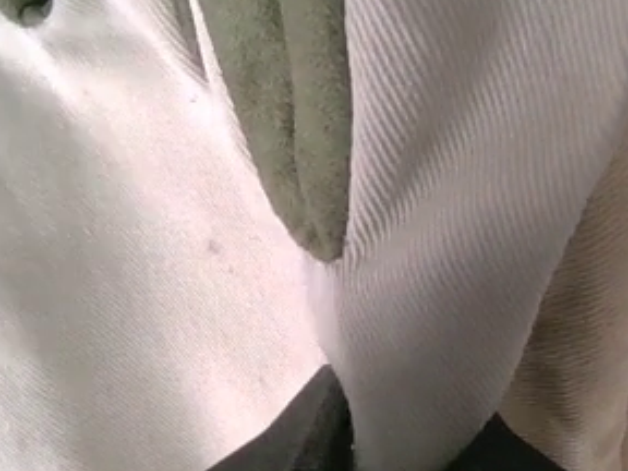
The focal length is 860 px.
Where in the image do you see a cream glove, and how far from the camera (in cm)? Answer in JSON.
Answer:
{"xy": [450, 107], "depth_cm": 8.5}

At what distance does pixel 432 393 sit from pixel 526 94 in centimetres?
3.6

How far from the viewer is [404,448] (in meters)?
0.103

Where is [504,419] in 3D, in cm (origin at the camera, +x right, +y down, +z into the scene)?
(2.7, 2.6, 11.9)

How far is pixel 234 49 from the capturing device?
0.304 ft

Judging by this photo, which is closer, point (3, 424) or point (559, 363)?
point (559, 363)

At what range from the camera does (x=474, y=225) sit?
0.089m

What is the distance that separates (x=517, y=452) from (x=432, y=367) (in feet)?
0.047

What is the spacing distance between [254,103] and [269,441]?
0.040 meters

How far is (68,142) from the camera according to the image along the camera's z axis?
0.446ft

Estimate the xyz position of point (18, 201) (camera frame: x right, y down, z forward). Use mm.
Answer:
(-46, -5, 141)

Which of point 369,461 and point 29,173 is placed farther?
point 29,173

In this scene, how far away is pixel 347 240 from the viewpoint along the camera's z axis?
0.305 ft

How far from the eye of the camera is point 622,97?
8.5 cm

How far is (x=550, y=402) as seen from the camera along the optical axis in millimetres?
118

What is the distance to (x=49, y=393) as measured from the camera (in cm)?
15.3

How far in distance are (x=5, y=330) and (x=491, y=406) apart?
0.283 feet

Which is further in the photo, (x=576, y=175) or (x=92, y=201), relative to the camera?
(x=92, y=201)
